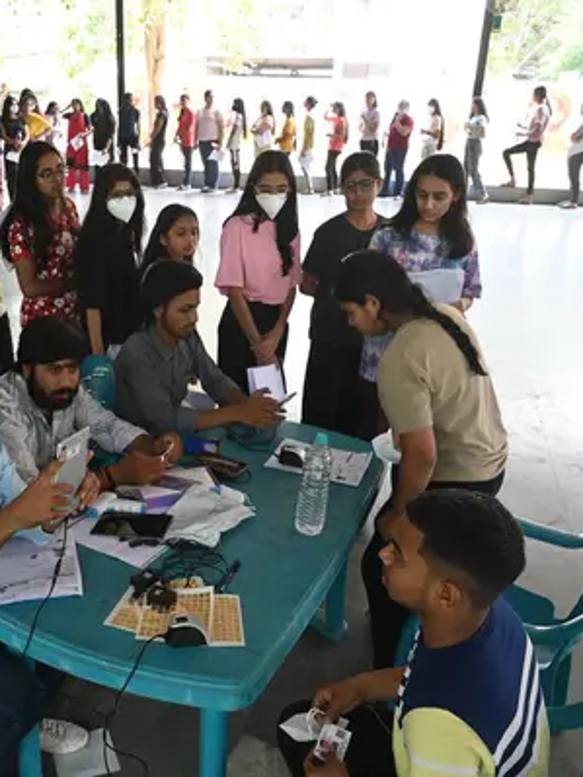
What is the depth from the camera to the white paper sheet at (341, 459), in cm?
245.7
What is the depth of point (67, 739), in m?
2.260
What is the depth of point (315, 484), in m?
2.186
